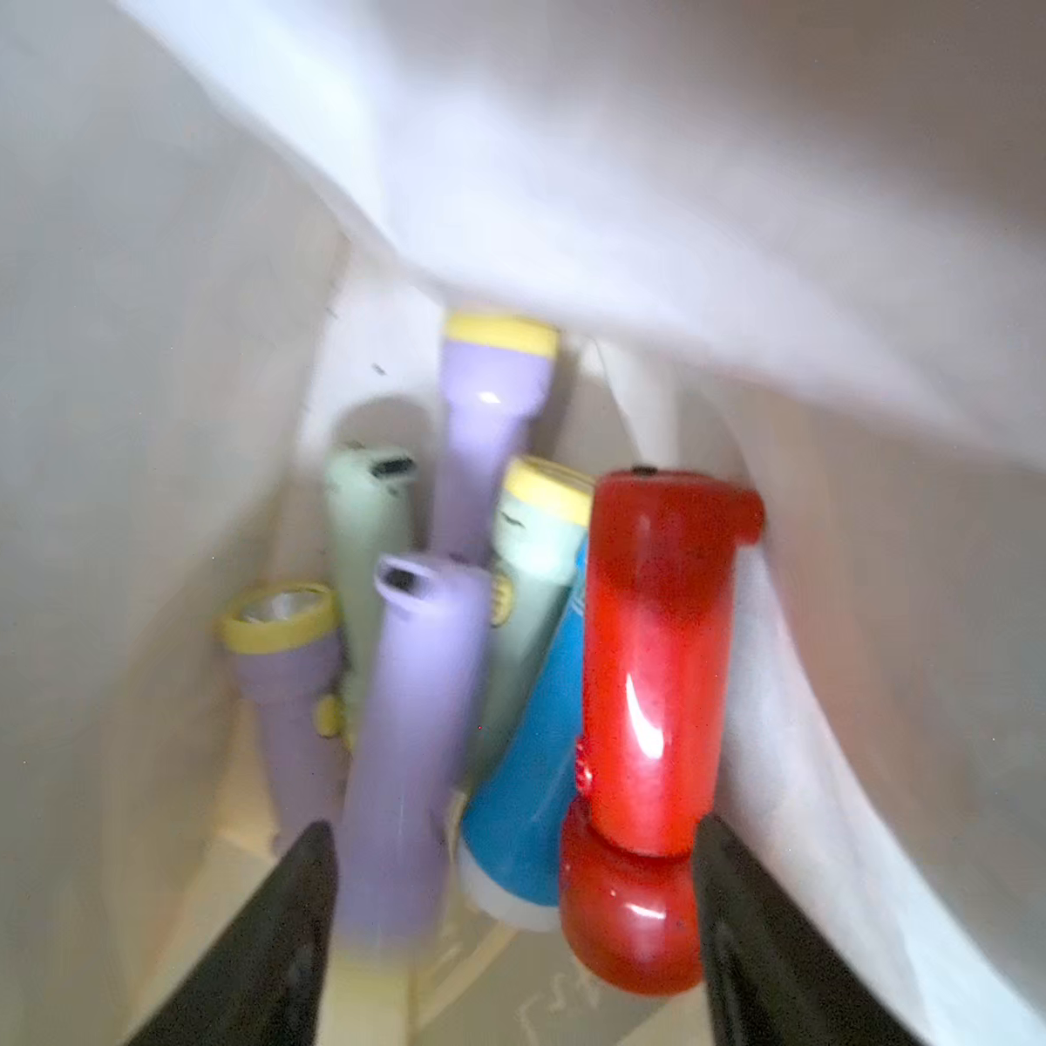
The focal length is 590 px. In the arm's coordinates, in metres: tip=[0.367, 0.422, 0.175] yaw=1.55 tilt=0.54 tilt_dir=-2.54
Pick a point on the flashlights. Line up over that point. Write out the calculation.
Flashlights: at (650, 679)
Going straight down, the gripper lands at: (582, 704)
Error right in the picture ≈ 0.021 m
Error up in the picture ≈ 0.016 m
Picture right, in the arm's axes = (cos(yaw), sin(yaw)) = (cos(1.55), sin(1.55)) = (0.021, 1.000)
Picture up, in the arm's axes = (-sin(yaw), cos(yaw)) = (-1.000, 0.021)
Move = error right × picture right + error up × picture up = 0.021 × (0.021, 1.000) + 0.016 × (-1.000, 0.021) = (-0.016, 0.021) m
New position = tip + move = (0.367, 0.422) + (-0.016, 0.021) = (0.351, 0.443) m
Distance to move = √((-0.016)² + 0.021²) = 0.026 m
Lined up before the move (within 0.02 m)? 0.026 ≥ 0.02, so no
